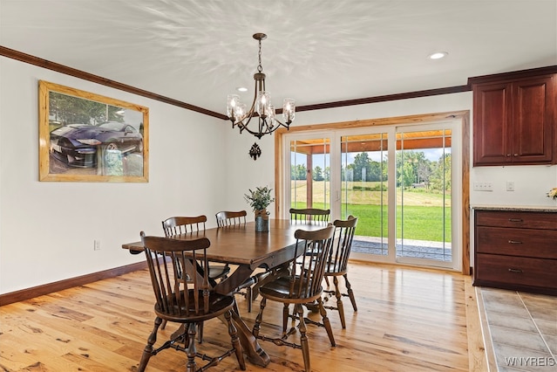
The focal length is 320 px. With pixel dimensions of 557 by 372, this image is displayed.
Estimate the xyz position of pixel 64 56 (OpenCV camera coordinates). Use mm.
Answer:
(-2136, -1289, 3196)

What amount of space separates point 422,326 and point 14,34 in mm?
4201

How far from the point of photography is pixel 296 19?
2467 mm

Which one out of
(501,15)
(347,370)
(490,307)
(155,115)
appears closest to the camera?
(347,370)

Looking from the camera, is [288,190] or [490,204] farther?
[288,190]

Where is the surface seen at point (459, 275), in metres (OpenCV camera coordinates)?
(2.30, 1.13, 4.09)

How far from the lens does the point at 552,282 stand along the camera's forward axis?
3.26m

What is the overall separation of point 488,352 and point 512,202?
2294 millimetres

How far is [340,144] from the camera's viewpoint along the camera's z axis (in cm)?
495

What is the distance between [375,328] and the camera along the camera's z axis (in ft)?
8.51

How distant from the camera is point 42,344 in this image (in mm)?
2347

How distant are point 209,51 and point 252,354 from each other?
102 inches

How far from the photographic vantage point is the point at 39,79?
3286mm

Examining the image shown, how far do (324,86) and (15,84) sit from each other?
330 centimetres

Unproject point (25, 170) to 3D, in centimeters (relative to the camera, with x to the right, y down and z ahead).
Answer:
(-250, -15, 318)

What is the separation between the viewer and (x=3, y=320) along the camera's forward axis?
272 cm

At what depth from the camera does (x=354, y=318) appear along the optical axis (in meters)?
2.79

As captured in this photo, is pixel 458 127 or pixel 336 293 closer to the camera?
pixel 336 293

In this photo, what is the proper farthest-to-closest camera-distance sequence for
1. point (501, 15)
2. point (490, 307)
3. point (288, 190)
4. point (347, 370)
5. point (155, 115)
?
point (288, 190) > point (155, 115) > point (490, 307) > point (501, 15) > point (347, 370)

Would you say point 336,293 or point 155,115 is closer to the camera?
point 336,293

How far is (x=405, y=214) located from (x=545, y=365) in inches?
102

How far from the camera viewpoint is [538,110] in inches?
139

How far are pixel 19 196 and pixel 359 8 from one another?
3.51m
